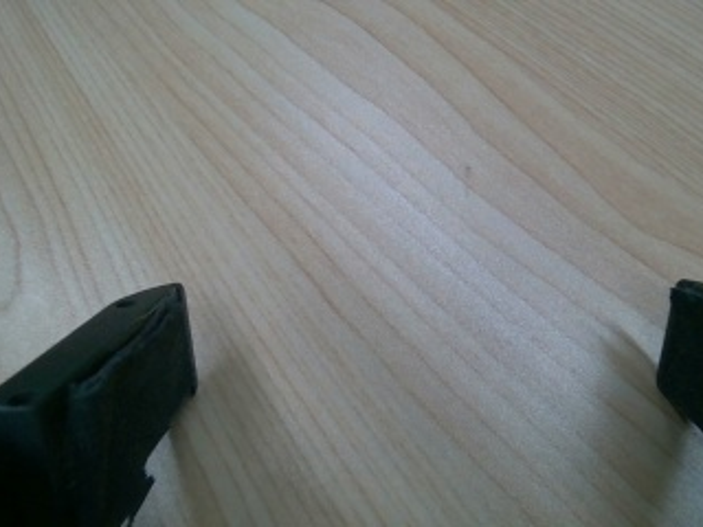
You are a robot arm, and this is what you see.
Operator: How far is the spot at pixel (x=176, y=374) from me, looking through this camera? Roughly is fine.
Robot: I'd estimate 0.08 m.
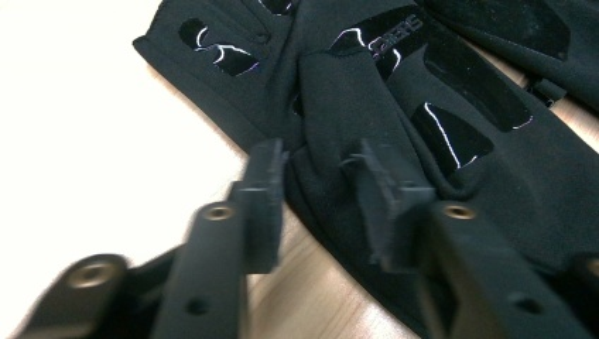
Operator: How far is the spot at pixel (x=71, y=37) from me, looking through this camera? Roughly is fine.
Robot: I'd estimate 0.12 m.
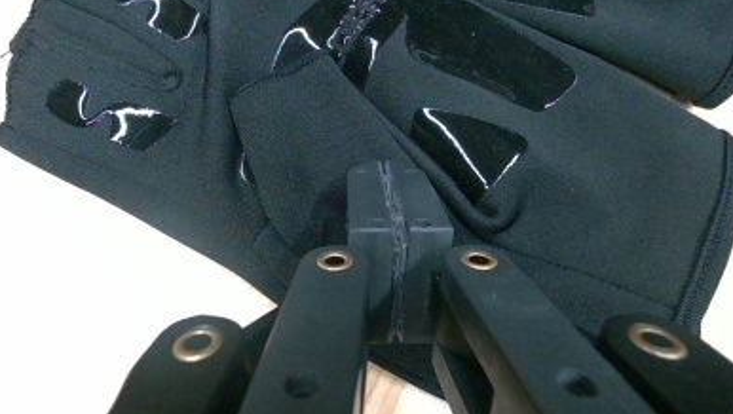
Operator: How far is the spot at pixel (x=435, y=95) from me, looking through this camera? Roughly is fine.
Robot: I'd estimate 0.11 m.
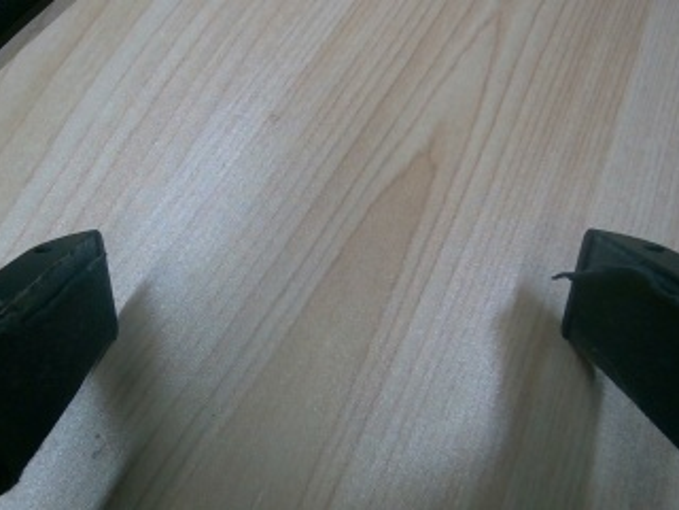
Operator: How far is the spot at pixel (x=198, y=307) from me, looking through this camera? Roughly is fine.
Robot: I'd estimate 0.09 m.
